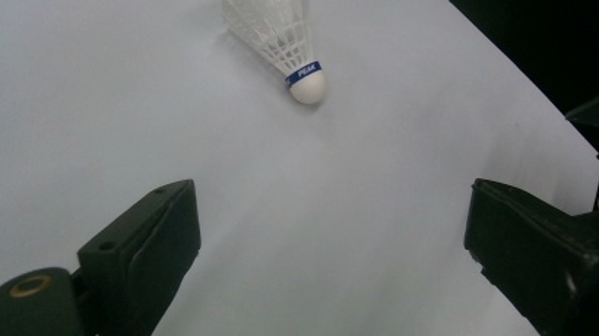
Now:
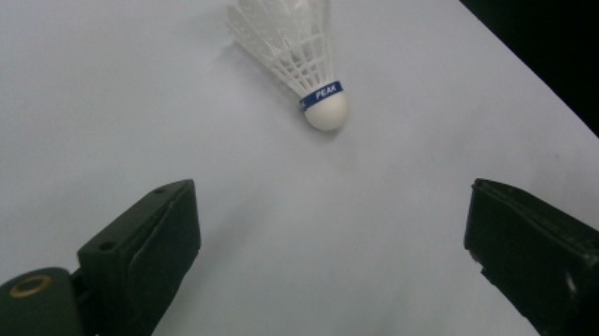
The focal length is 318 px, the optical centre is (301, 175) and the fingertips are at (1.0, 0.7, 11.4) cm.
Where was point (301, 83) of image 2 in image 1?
[286, 64]
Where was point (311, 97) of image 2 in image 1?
[295, 75]
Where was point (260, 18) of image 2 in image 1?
[249, 9]
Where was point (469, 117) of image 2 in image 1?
[438, 93]
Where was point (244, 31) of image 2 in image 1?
[236, 21]
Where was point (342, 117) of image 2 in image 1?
[322, 92]
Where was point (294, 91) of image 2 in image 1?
[280, 70]
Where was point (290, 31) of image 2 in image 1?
[274, 20]
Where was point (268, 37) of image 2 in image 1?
[256, 25]
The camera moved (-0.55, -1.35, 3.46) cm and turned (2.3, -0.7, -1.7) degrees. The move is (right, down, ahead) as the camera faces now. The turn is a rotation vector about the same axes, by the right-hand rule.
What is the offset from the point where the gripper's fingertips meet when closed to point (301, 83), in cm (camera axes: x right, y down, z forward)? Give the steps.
Same point in image 1: (286, 64)
Lens distortion: small
Without the rotation = (286, 64) rotated by (-2.3, 0.7, 1.7) degrees = (293, 78)
Parallax in x = 293 − 301 = -8 px, too small to triangulate
Estimated depth ≈ 17.4 cm
Right of the camera = (x − centre x) × depth / focal length = (301 − 301) × 17.4 / 318 = 0.0 cm
Down from the camera = (y − centre y) × depth / focal length = (83 − 175) × 17.4 / 318 = -5.0 cm
From the fingertips = (right, down, depth) − fingertips = (0.0, -5.0, 17.4) − (1.0, 0.7, 11.4) = (-1.0, -5.7, 6.0) cm
Would closing now pinch that exact spot? no
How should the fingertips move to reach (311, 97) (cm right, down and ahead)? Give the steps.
Same point in image 1: (295, 75)
Lens distortion: small
Without the rotation = (295, 75) rotated by (-2.3, 0.7, 1.7) degrees = (302, 89)
Parallax in x = 302 − 311 = -9 px, too small to triangulate
Estimated depth ≈ 17.1 cm
Right of the camera = (x − centre x) × depth / focal length = (311 − 301) × 17.1 / 318 = 0.5 cm
Down from the camera = (y − centre y) × depth / focal length = (97 − 175) × 17.1 / 318 = -4.2 cm
From the fingertips = (right, down, depth) − fingertips = (0.5, -4.2, 17.1) − (1.0, 0.7, 11.4) = (-0.5, -4.9, 5.7) cm
Would closing now pinch that exact spot? no
